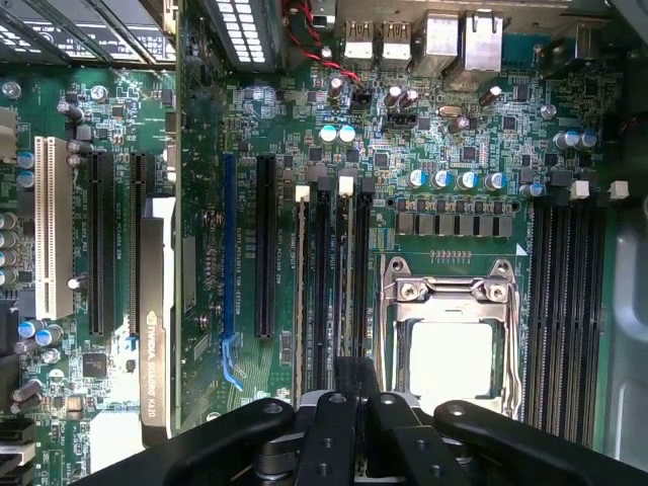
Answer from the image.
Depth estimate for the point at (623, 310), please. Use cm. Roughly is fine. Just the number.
21
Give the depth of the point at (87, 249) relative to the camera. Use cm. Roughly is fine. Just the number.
19
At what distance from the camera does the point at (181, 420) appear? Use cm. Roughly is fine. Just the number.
14
